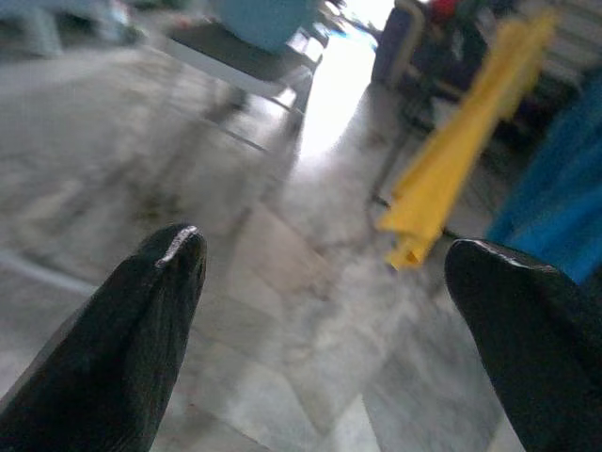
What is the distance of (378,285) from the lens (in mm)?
1139

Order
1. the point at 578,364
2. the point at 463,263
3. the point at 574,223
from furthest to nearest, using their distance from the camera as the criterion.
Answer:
1. the point at 574,223
2. the point at 463,263
3. the point at 578,364

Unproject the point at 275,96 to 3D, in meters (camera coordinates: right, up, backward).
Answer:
(-0.073, 0.334, -0.990)

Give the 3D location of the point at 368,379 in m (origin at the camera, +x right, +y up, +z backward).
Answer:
(0.154, -0.367, -0.916)

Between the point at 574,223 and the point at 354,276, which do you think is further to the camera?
the point at 354,276

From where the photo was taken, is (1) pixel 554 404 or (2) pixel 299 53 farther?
(2) pixel 299 53

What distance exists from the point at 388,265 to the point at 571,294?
1.18 m

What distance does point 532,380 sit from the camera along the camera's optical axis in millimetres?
69

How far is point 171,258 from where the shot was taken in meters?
0.08

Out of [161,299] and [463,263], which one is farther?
[463,263]

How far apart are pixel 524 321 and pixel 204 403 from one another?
32.13 inches

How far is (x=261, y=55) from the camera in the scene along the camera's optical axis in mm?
1057

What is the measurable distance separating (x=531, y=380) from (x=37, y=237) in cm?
105.5

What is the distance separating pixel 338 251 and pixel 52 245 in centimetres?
74.9

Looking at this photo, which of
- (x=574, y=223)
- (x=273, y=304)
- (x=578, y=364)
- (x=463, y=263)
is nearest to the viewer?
(x=578, y=364)

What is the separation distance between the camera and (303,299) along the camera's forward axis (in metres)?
1.01

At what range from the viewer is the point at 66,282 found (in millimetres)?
795

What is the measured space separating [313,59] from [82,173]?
2.468 feet

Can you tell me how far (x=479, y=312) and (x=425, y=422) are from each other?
3.090ft

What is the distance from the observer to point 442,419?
0.91m

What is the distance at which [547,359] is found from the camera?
65mm

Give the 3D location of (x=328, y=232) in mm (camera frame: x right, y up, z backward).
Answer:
(80, -20, -1227)

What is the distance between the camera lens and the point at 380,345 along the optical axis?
99.4 centimetres
